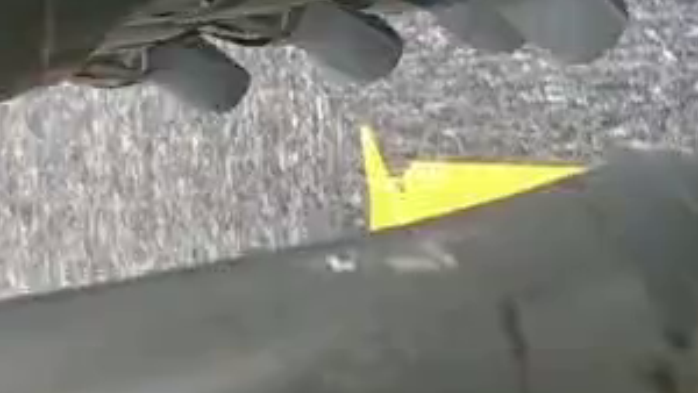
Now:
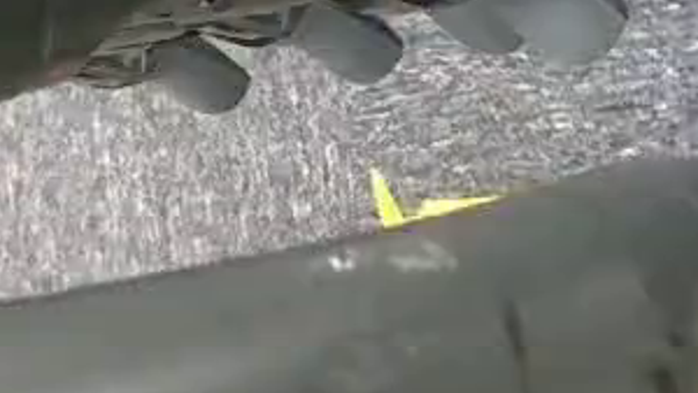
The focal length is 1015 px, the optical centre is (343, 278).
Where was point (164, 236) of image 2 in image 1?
[148, 174]
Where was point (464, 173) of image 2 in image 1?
[453, 136]
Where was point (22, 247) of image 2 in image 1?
[3, 174]
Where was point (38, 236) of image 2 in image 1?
[20, 163]
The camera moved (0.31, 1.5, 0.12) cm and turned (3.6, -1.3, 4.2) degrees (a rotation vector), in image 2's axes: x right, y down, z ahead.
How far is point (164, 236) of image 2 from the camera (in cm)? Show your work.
In image 1: (148, 174)
Lens distortion: small
With the camera's turn undone = (148, 174) rotated by (-3.6, 1.3, -4.2) degrees = (168, 252)
Parallax in y = 252 - 236 = 16 px
Pixels from centre = 252 - 278 = -26 px
Depth = (focal length * move down - pixels from centre * move ahead) / parallax = (1015 * 1.5 - (-26) * 0.12) / 16 = (1522.5 - (-3.12)) / 16 = 1525.62 / 16 = 95.4 cm
